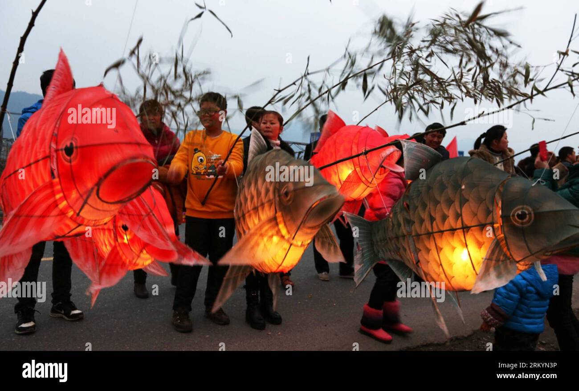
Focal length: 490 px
Estimate the true distance between the hiking boot at (268, 305) and the dark trousers at (204, 246). Measure in metres. Digits only.
0.81
Quick one: depth of the pink rain boot at (373, 324) (metres)? Digits only.
3.36
How far away from the viewer does the hiking boot at (268, 305) sit (metres)? Digits only.
3.60
From the camera's point of view, is the dark trousers at (204, 246) more than 1.3 metres away? Return a boolean.
true
How far is the spot at (566, 330) from where the picture was taken (metres)? Digits only.
3.00
What is the depth value of the spot at (288, 215) (metres)? Digits only.
1.50
What distance is the spot at (570, 225) from the camera at (metres)? Digits only.
1.51
